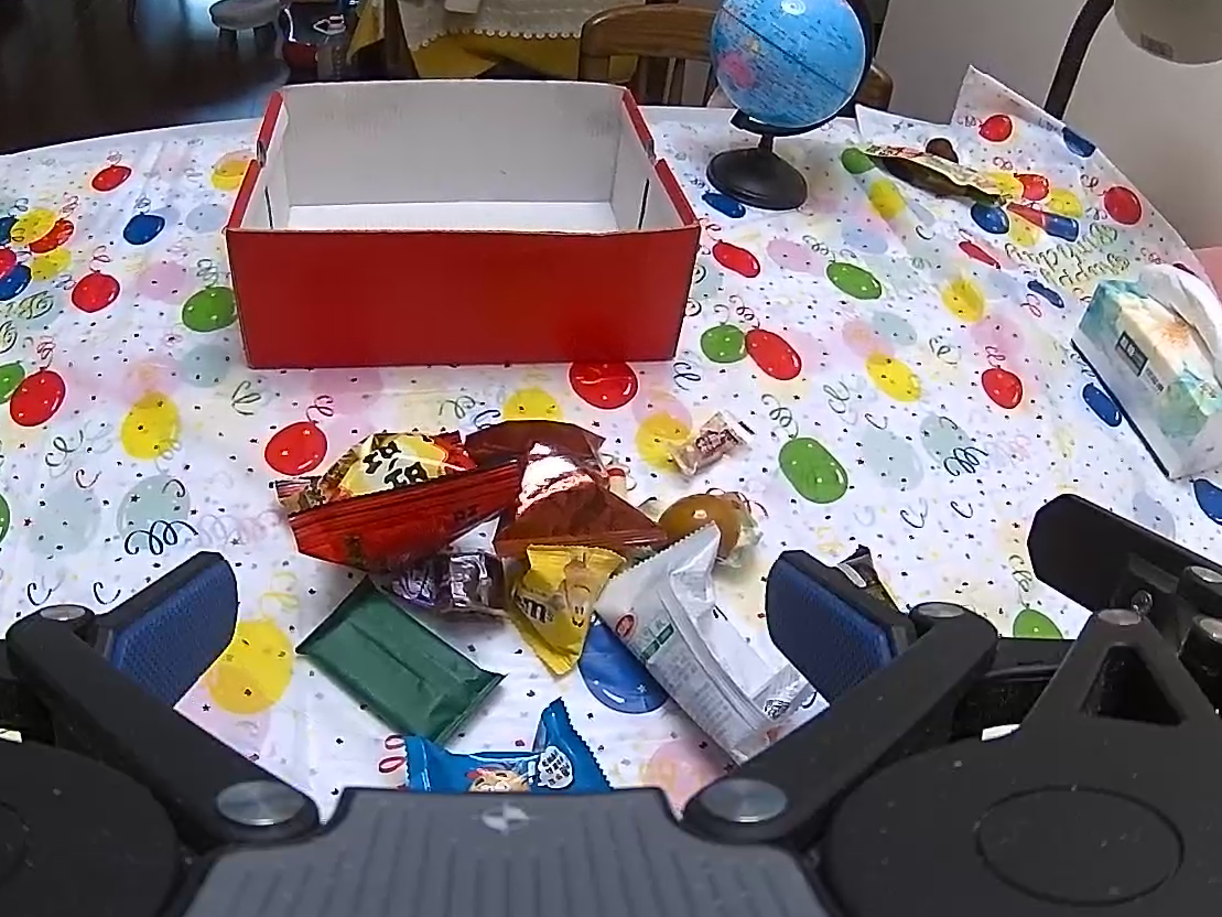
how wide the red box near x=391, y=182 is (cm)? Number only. 27.7
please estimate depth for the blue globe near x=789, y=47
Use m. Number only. 0.592
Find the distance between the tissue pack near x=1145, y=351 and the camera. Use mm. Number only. 488
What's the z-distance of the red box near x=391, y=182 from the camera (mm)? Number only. 654
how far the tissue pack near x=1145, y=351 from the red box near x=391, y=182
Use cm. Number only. 61.7
